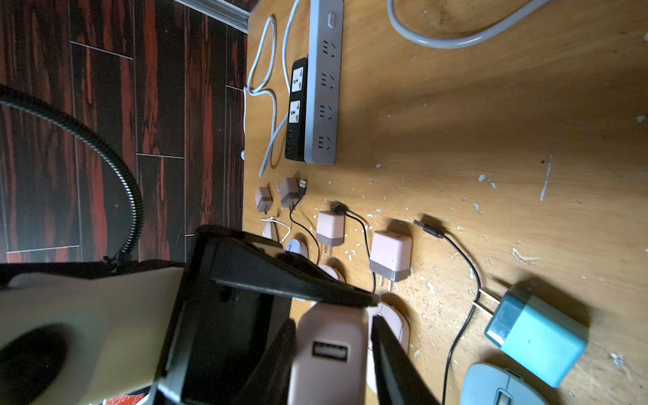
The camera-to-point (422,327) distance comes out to 0.244 m.
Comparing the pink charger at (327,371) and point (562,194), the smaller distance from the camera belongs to the pink charger at (327,371).
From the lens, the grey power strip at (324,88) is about 0.331 m away.
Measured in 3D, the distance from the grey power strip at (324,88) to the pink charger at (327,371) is 0.329 m.
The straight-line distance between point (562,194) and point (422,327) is 0.169 m.
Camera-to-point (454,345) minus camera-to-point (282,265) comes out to 0.114 m.
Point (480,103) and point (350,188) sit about 0.178 m from each other.
